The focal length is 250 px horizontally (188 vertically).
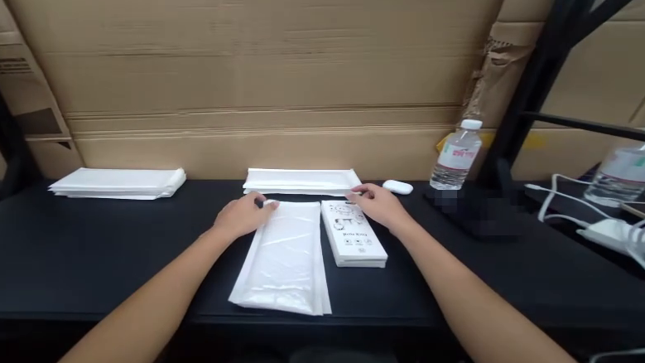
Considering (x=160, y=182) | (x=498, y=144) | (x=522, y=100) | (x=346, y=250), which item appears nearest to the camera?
(x=346, y=250)

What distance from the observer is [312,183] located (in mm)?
592

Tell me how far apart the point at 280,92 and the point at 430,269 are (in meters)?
0.465

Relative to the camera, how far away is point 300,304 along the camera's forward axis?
331mm

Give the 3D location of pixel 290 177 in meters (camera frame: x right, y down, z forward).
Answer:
(-0.076, -0.012, 0.597)

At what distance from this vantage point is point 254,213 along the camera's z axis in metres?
0.430

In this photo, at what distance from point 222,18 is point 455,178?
669mm

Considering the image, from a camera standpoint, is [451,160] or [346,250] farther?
[451,160]

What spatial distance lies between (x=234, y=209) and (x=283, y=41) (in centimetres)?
43.3

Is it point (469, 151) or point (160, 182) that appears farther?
point (469, 151)

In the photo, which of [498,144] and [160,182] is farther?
[498,144]

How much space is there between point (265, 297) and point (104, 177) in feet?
1.596

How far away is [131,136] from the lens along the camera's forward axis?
1.683 ft

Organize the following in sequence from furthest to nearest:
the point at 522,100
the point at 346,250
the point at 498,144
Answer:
the point at 498,144, the point at 522,100, the point at 346,250

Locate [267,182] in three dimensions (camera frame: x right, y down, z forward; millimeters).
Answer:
(-125, 5, 570)

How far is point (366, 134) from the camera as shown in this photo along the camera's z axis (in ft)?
1.998

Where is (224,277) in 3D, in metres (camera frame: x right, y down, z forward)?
(-0.128, 0.161, 0.343)

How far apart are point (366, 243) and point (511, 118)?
49.6 centimetres

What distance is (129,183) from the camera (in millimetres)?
503

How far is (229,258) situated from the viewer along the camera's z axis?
0.370 m

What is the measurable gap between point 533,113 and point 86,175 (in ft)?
3.248

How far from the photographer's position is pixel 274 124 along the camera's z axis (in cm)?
55.5

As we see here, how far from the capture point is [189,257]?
33.1 cm
